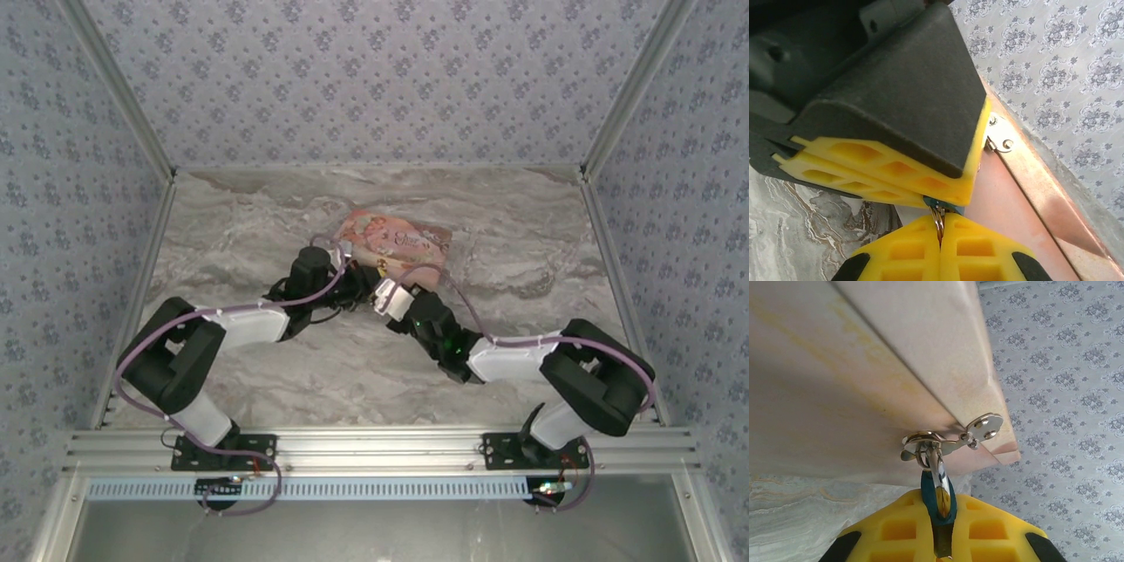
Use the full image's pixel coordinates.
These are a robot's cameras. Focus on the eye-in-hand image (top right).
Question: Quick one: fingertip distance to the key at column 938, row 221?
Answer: I estimate 1.2 cm.

